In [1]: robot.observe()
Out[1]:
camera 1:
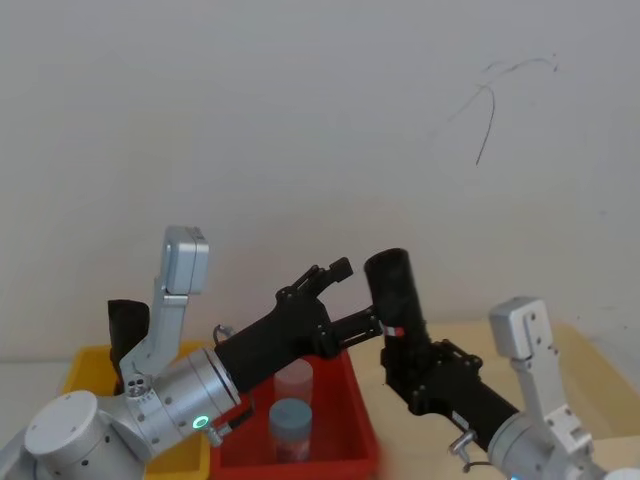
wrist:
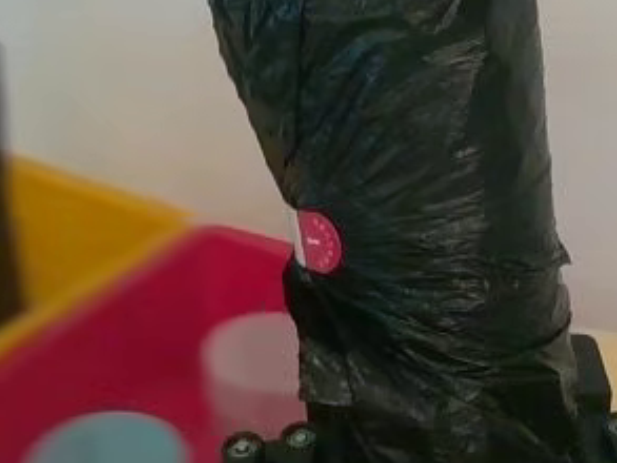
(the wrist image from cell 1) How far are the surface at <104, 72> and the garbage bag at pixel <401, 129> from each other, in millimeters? 479
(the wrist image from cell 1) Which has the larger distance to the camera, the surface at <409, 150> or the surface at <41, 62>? surface at <41, 62>
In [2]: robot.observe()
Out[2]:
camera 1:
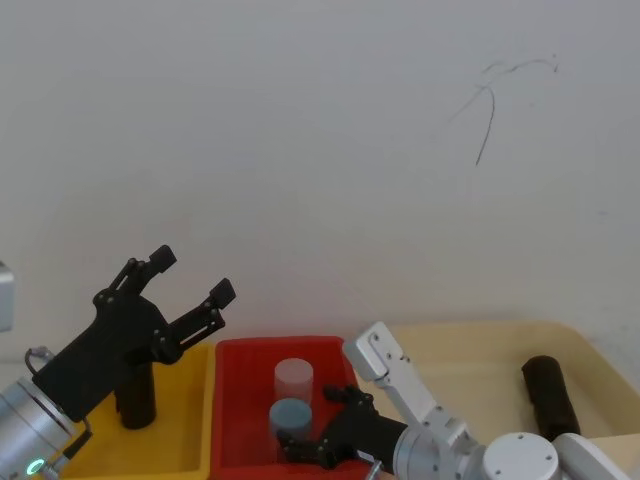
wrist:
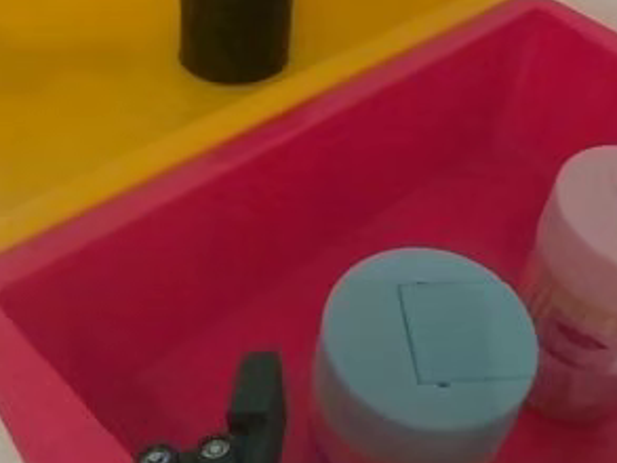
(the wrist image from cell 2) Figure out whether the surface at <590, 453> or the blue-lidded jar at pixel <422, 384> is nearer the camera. blue-lidded jar at pixel <422, 384>
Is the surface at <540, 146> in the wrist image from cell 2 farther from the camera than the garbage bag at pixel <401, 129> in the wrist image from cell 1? Yes.
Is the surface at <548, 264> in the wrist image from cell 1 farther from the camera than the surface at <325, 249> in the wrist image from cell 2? No.
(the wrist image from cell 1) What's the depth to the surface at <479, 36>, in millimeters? 113
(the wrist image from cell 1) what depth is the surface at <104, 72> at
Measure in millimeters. 564
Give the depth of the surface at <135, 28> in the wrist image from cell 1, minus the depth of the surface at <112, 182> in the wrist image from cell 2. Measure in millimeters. 310
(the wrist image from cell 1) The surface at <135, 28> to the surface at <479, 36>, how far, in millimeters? 452
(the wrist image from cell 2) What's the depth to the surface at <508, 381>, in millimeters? 174
